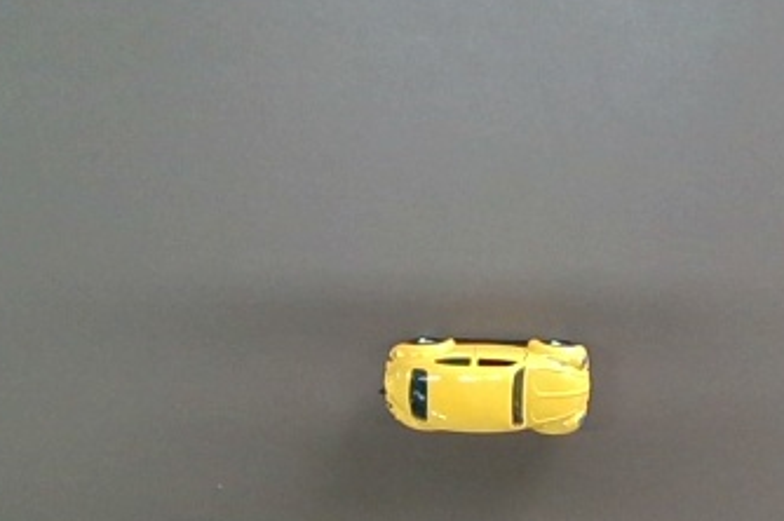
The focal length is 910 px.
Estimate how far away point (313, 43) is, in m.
0.466
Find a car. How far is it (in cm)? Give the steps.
Position in the image: (487, 388)
Edge pixels: (383, 383), (589, 388)
Span in pixels = √((589 − 383)² + (388 − 383)²) = 206 px
True span ≈ 10.5 cm
Distance = focal length × true span / span in pixels = 910 × 10.5 / 206 = 46.4 cm
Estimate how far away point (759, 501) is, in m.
0.494
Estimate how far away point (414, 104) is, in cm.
46.9
